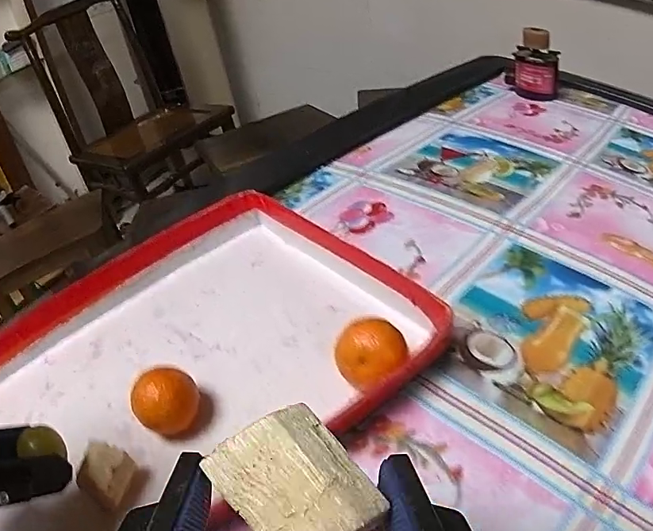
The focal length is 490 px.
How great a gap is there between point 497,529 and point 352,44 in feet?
5.53

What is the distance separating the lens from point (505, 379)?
0.24m

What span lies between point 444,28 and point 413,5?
0.12 meters

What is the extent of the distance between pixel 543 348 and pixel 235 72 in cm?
210.3

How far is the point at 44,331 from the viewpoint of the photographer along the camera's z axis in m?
0.30

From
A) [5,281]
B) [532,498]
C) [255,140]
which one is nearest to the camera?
[532,498]

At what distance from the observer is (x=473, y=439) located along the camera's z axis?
217 mm

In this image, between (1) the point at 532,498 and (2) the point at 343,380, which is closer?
(1) the point at 532,498

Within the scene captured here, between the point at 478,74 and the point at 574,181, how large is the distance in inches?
12.42

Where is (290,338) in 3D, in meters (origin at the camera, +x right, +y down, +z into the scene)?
(-0.021, 0.042, 0.282)

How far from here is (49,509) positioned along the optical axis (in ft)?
0.67

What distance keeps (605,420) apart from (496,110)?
0.41m

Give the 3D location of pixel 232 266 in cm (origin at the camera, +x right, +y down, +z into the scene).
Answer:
(-6.7, 0.0, 34.7)

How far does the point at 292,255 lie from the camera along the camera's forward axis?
0.35 meters

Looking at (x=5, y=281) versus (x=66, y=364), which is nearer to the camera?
(x=66, y=364)

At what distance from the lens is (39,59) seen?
1362 millimetres

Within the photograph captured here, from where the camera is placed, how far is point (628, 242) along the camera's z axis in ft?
1.04

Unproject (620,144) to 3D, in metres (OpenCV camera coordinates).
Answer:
(0.315, -0.141, 0.447)

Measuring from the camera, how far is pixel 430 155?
45.1cm

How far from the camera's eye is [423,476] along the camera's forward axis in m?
0.21

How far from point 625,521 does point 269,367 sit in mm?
203

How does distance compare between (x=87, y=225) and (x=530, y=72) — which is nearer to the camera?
(x=530, y=72)

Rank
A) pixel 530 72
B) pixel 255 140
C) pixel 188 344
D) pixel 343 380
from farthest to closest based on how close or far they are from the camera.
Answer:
1. pixel 255 140
2. pixel 530 72
3. pixel 188 344
4. pixel 343 380
